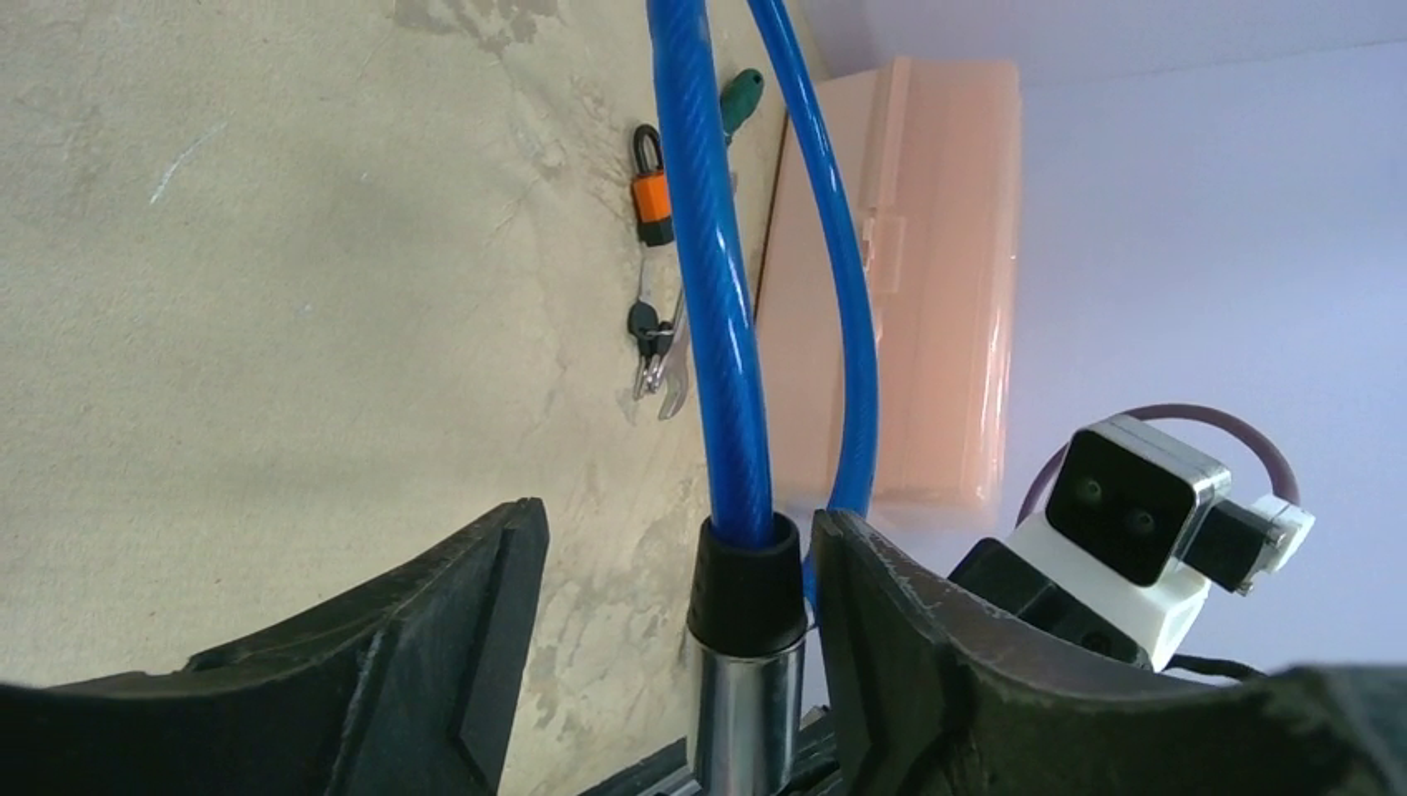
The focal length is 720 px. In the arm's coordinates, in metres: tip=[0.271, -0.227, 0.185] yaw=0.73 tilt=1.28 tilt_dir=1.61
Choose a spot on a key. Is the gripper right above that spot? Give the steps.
Key: at (642, 319)
Going straight down, the gripper lands at: (175, 474)
Offset right in the image ≈ 0.272 m
Offset up in the image ≈ 0.075 m
Image right, in the arm's axes = (cos(yaw), sin(yaw)) = (cos(0.73), sin(0.73)) = (0.745, 0.667)
Image up, in the arm's axes = (-sin(yaw), cos(yaw)) = (-0.667, 0.745)
Move = offset right × image right + offset up × image up = 0.272 × (0.745, 0.667) + 0.075 × (-0.667, 0.745) = (0.153, 0.237) m
Target = tip + move = (0.271, -0.227) + (0.153, 0.237) = (0.424, 0.010) m
Length of the move = √(0.153² + 0.237²) = 0.282 m
Lined up (within 0.02 m)? 0.282 ≥ 0.02, so no
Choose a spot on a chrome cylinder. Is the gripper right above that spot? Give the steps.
Chrome cylinder: at (745, 722)
Going straight down, the gripper lands at: (175, 474)
Offset right in the image ≈ -0.006 m, after correcting for the viewing angle (in raw pixels, the point is right of the landing spot)
Offset up in the image ≈ -0.036 m
Image right, in the arm's axes = (cos(yaw), sin(yaw)) = (cos(0.73), sin(0.73)) = (0.745, 0.667)
Image up, in the arm's axes = (-sin(yaw), cos(yaw)) = (-0.667, 0.745)
Move = offset right × image right + offset up × image up = -0.006 × (0.745, 0.667) + (-0.036) × (-0.667, 0.745) = (0.020, -0.031) m
Target = tip + move = (0.271, -0.227) + (0.020, -0.031) = (0.291, -0.258) m
Length of the move = √(0.020² + (-0.031)²) = 0.037 m
Lined up (within 0.02 m)? 0.037 ≥ 0.02, so no
